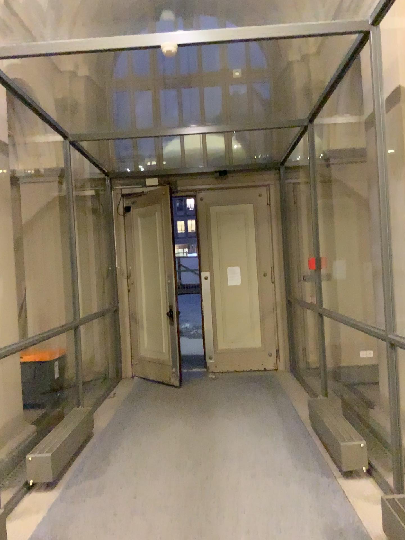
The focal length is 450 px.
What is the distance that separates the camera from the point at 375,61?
3.06 m

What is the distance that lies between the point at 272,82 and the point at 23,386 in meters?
3.94

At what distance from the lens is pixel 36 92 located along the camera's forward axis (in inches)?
151

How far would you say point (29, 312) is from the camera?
15.2 ft

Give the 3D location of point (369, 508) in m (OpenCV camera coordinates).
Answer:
(1.07, 1.56, 2.86)

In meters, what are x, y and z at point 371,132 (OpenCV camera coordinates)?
(1.13, -0.87, 2.99)

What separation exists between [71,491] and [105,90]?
130 inches

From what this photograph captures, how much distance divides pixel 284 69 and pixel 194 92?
0.90m

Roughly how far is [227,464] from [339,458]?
0.88m

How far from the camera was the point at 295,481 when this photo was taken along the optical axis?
3314 mm

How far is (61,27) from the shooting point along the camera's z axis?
2.98 metres

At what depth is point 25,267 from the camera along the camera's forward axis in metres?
4.55

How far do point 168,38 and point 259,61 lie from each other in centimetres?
91

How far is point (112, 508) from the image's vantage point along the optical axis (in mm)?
3051

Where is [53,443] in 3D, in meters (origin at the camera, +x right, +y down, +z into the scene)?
(-1.21, 1.46, 3.65)

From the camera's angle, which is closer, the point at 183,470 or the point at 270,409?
the point at 183,470

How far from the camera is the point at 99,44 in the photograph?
120 inches

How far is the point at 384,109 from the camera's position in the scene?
303 centimetres

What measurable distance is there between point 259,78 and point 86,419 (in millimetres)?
3496
